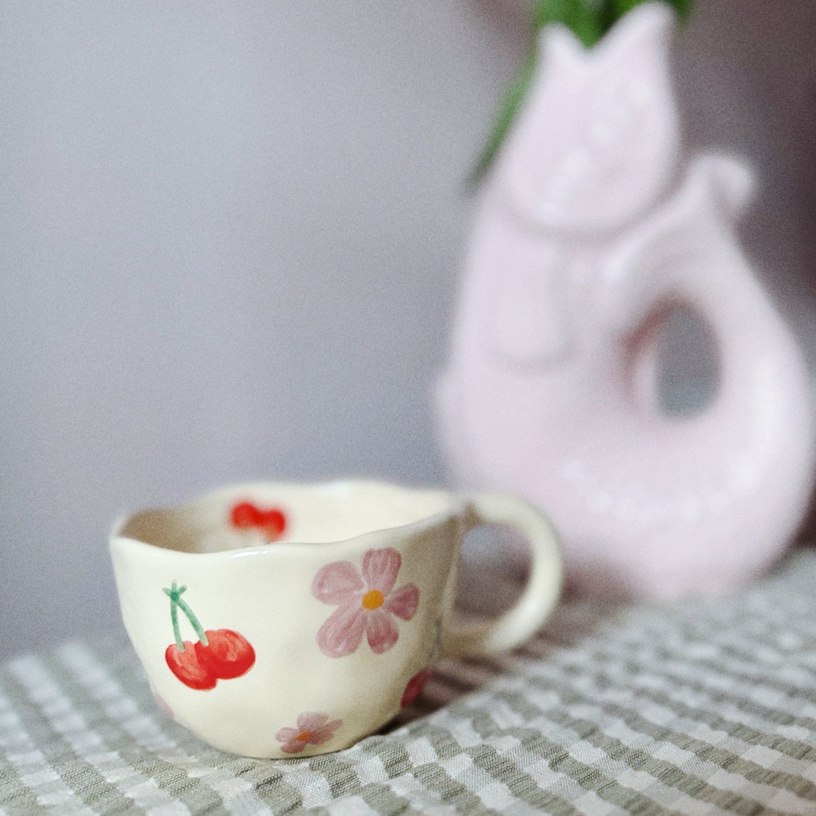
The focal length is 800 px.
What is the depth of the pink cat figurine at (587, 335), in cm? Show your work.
Edges: (545, 26), (698, 592)
Physical size ≈ 35.1 cm
Size in the image = √((698 - 545)² + (592 - 26)²) = 586 px
Depth = focal length · physical size / size in the image = 800 · 35.1 / 586 = 47.9 cm
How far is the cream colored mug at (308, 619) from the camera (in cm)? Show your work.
Edges: (134, 648), (563, 562)
Physical size ≈ 15.9 cm
Size in the image = √((563 - 134)² + (648 - 562)²) = 438 px
Depth = focal length · physical size / size in the image = 800 · 15.9 / 438 = 29.0 cm
